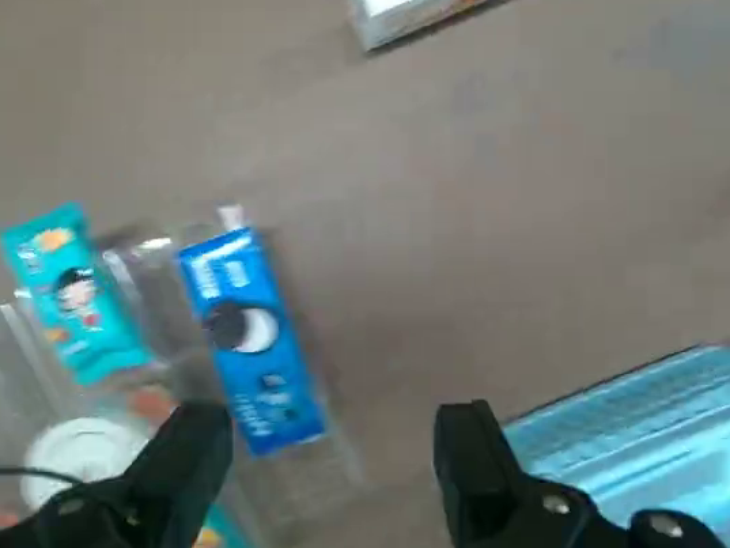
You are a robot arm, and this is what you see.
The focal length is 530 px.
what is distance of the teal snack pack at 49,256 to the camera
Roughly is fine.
0.36 m.

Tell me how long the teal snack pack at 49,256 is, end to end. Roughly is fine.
0.12 m.

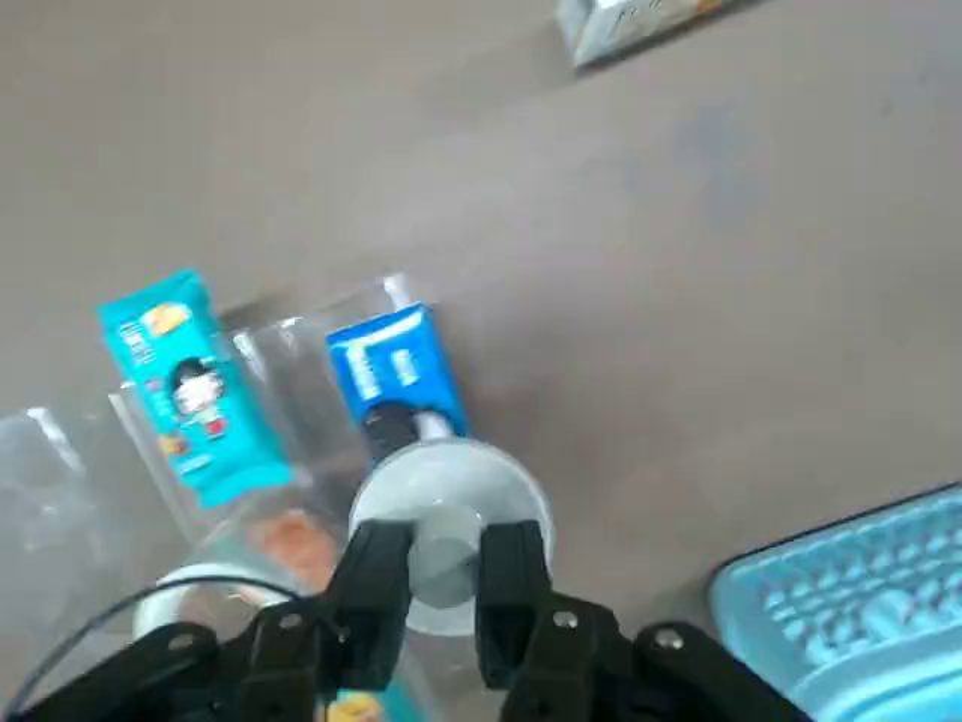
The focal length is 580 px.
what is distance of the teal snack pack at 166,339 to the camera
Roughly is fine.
0.30 m.

